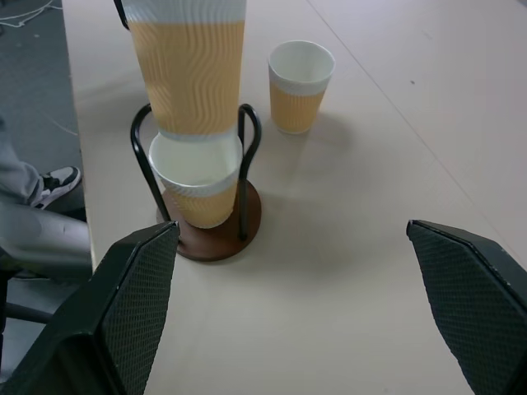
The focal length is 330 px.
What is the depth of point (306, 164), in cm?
37.5
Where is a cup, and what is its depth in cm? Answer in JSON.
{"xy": [300, 65], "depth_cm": 36.9}
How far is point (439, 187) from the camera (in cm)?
37.2
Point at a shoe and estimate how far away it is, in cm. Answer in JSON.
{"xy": [59, 181], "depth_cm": 113.9}
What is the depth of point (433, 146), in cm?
40.4
